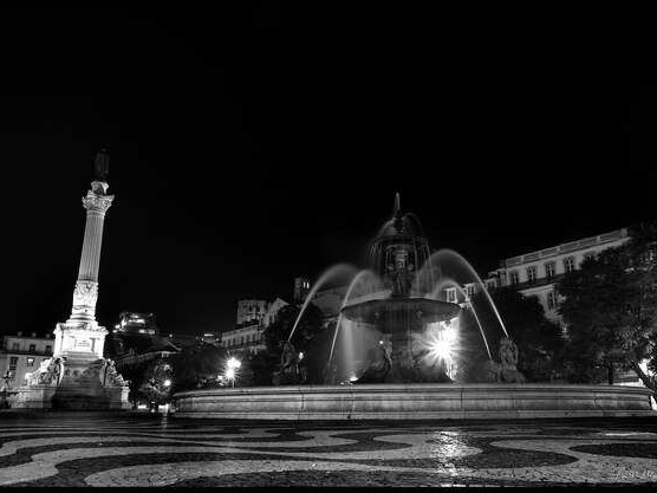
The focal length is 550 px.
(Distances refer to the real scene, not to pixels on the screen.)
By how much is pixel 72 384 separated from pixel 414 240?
2554 centimetres

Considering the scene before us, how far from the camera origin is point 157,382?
252 ft

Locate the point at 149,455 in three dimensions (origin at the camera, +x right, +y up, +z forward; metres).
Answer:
(-1.99, -2.32, 6.18)

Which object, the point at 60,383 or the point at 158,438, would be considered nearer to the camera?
the point at 158,438

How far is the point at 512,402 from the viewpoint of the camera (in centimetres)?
1440

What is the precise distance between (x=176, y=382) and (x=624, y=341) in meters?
55.7

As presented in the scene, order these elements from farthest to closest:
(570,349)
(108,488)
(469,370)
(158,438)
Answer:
(469,370)
(570,349)
(158,438)
(108,488)

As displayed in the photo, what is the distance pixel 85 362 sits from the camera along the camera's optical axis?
3854 centimetres

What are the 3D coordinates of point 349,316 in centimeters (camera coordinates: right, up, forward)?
(83, -278, 2204)

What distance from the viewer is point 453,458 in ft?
19.1

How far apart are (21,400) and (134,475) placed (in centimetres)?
3801

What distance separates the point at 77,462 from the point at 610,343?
34.7m

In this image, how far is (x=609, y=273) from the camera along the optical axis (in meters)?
35.5

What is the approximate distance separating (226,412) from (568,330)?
90.8 feet

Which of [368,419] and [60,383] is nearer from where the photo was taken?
[368,419]

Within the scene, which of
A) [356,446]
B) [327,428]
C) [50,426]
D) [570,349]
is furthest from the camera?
[570,349]

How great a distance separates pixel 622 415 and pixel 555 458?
12.0m

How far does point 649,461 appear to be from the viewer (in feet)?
17.7

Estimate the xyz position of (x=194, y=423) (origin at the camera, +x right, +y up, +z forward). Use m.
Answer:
(-3.43, -4.54, 14.26)

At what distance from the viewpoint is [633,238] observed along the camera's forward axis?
125 feet

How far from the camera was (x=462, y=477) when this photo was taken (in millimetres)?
4470

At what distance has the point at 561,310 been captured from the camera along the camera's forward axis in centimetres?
3760

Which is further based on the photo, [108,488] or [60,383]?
[60,383]
